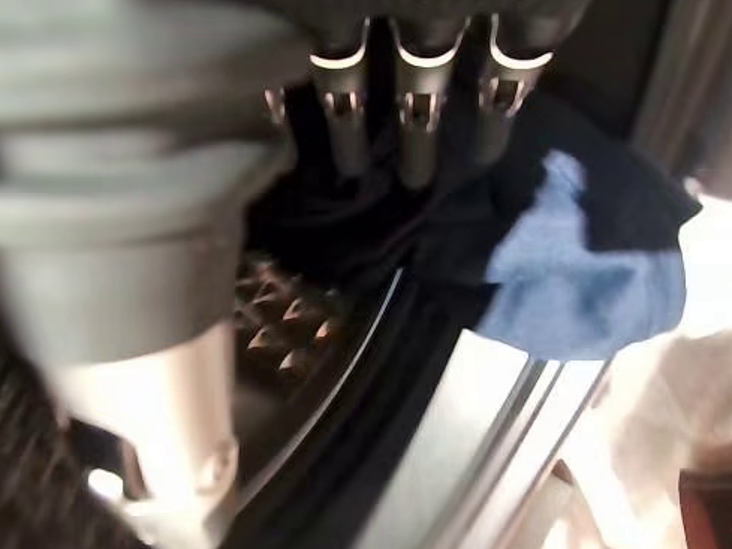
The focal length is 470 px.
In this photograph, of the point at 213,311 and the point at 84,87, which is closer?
the point at 84,87

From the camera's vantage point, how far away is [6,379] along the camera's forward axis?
0.119m

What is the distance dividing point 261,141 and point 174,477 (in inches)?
2.09

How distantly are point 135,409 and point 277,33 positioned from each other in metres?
0.053

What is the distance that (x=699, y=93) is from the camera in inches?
7.06

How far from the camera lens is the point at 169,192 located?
54 millimetres

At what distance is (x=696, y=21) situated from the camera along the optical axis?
0.163 m

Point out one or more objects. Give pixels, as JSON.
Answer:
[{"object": "blue cloth", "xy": [581, 281]}]

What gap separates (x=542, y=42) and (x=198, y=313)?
8.6cm

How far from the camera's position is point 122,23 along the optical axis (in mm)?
44

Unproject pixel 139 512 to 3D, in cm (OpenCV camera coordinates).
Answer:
(-3.6, 3.8, 7.4)

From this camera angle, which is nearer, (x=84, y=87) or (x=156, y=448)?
(x=84, y=87)

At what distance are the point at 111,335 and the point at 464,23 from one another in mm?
96

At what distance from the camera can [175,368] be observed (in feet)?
0.213

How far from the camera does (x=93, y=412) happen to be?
0.065 metres

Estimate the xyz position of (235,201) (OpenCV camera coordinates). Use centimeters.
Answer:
(-1.7, -0.9, 6.0)

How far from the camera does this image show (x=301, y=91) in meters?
0.169
